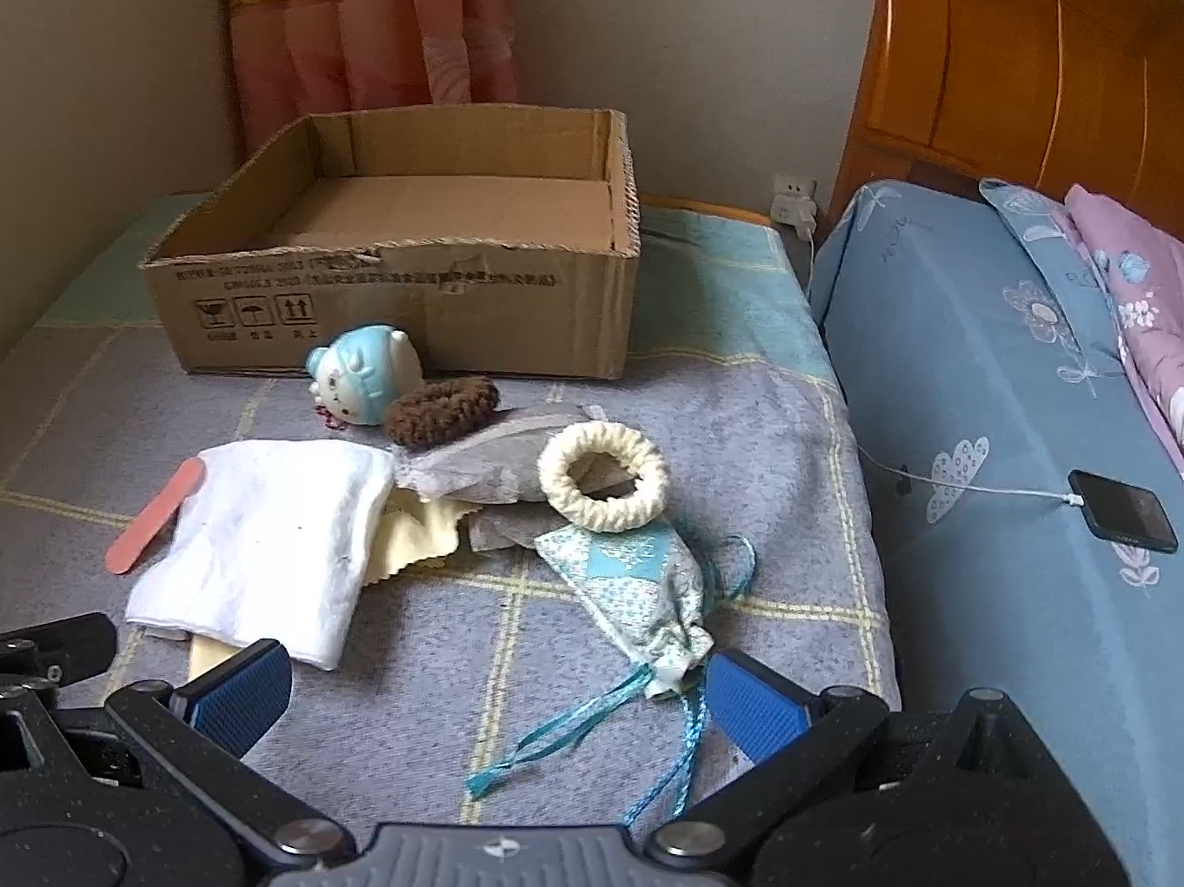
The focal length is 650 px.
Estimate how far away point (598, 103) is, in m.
0.99
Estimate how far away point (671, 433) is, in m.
0.30
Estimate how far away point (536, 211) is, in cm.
42.4
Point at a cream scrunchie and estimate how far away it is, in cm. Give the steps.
Pixel: (612, 439)
Opposite edges: (539, 476), (669, 476)
Size in pixels = 669 - 539 = 130 px
True size ~ 4.7 cm
Depth = focal length * true size / size in pixels = 650 * 4.7 / 130 = 23.5 cm
